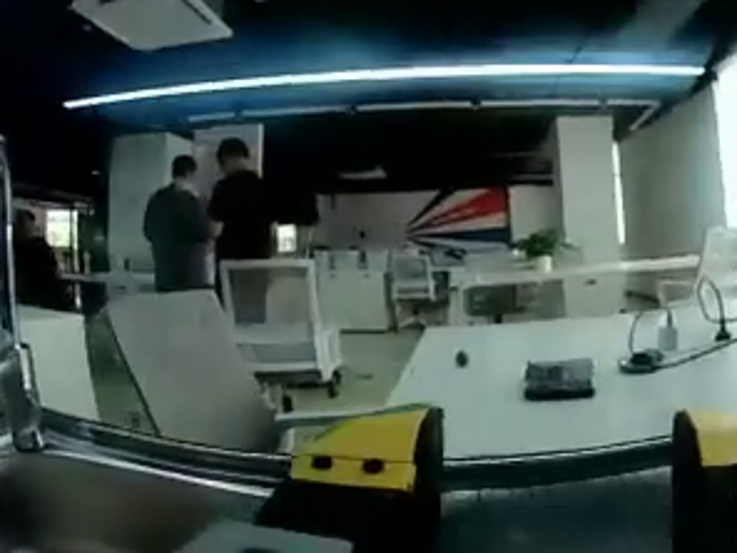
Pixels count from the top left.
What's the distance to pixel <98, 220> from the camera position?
Approximately 548.4 centimetres.
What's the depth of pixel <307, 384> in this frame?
About 261.1 centimetres from the camera.
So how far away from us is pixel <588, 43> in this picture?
Depth: 399.7 centimetres.
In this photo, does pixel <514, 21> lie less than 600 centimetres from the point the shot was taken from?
yes
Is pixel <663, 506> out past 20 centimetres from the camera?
yes
